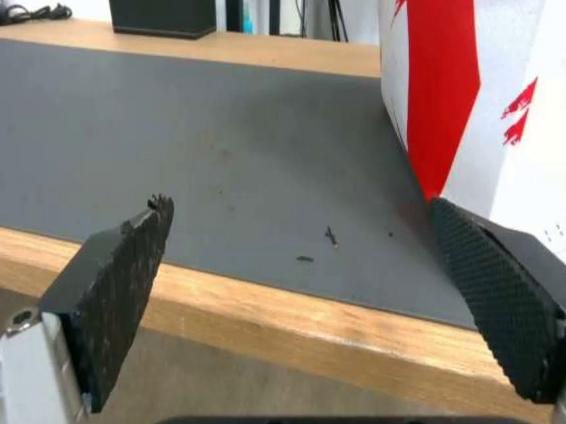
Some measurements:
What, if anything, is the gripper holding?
The gripper does not appear to be holding anything, as the space between its fingers is empty.
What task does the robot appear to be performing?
The gripper appears to be positioned over the edge of a work surface, possibly to manipulate an item there, although the exact task is unclear.
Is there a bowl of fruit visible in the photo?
No, there is not.
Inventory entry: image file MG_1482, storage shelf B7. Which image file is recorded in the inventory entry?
The recorded image file is MG_1482.
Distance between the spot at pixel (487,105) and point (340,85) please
Roughly 32.8 cm.
